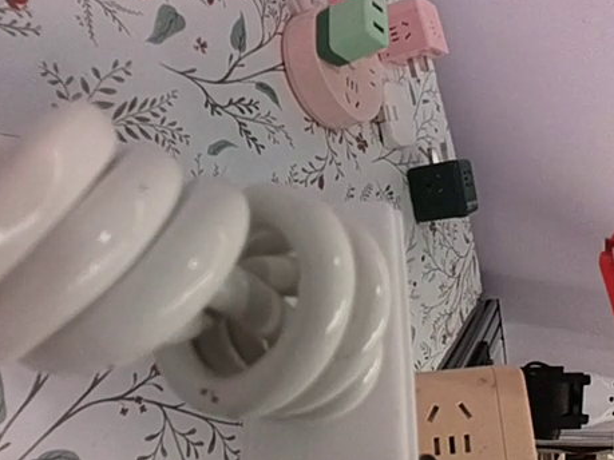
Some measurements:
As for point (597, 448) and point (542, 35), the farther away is point (597, 448).
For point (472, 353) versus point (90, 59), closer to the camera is point (90, 59).
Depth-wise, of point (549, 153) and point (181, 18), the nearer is point (181, 18).
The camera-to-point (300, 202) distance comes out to 0.062 m.
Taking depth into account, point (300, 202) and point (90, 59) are 0.186 m apart.
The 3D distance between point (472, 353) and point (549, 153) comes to 0.302 m.
